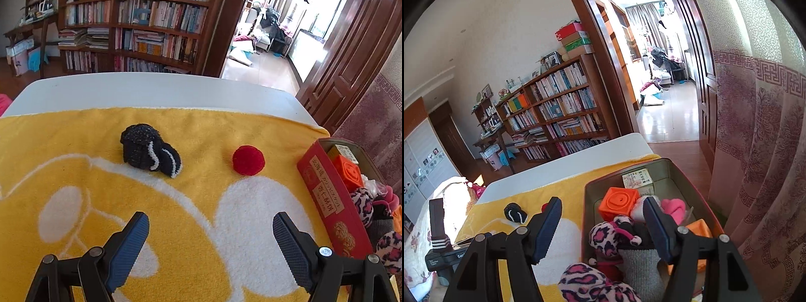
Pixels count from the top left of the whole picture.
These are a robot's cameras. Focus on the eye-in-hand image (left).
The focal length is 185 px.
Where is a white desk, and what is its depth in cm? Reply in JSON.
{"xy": [148, 90], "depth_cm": 33.1}
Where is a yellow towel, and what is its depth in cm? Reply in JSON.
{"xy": [88, 163], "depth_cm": 19.6}
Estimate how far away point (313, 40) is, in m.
2.66
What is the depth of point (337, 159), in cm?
24.6
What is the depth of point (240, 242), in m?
0.18
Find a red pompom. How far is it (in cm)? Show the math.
Position in the image: (249, 159)
Endpoints: (232, 160), (265, 160)
Size in the image = 265 − 232 = 33 px
Physical size ≈ 4.3 cm
Depth = focal length × physical size / size in the image = 185 × 4.3 / 33 = 24.1 cm
